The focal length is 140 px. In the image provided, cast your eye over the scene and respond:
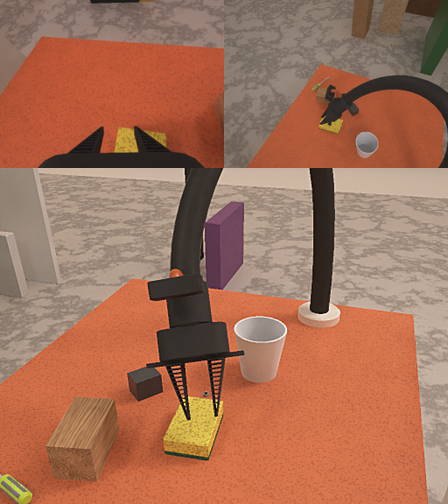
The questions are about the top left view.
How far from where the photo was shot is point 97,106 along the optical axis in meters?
0.254

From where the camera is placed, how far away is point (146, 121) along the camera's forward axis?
221mm

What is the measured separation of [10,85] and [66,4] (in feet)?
5.713

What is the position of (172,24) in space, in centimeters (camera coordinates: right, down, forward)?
(51.8, -51.2, 121.1)

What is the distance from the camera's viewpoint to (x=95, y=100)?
0.261 metres

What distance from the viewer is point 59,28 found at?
1.532m

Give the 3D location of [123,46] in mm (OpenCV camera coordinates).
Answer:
(26, -84, 317)

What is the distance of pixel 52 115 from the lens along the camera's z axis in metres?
0.265

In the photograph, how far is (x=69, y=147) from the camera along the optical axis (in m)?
0.227

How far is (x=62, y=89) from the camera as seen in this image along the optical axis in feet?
0.954

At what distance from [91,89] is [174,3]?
57.59 inches

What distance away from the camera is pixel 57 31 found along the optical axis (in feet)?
4.950

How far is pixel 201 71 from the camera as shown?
24.5cm

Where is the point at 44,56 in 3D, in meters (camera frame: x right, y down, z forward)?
(-0.165, -0.066, 0.355)

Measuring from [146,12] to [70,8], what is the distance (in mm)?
900
